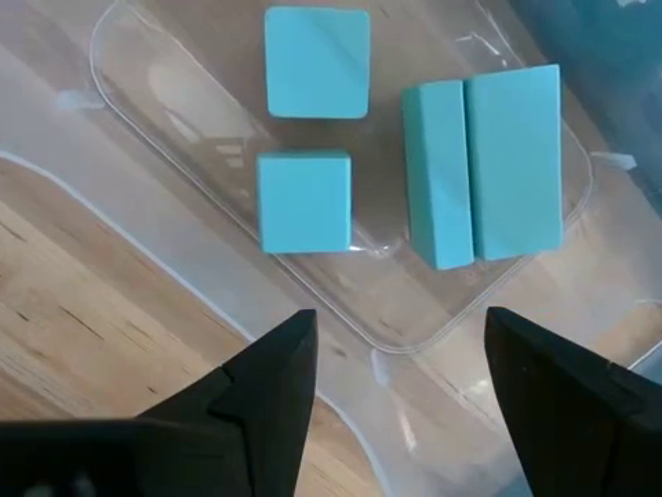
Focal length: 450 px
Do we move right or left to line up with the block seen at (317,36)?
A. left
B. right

A.

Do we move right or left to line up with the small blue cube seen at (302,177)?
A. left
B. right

A.

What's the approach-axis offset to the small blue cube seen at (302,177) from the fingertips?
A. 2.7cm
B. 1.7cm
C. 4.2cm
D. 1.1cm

C.

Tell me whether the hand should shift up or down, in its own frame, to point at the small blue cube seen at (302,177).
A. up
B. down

A.

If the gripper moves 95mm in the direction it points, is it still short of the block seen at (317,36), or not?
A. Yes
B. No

B.

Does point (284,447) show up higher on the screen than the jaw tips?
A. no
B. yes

A.

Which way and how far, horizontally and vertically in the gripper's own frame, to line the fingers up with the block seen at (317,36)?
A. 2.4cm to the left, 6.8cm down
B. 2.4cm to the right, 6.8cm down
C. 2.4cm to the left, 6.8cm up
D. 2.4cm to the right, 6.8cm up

C.

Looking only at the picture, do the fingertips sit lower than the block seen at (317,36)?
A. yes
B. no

A.

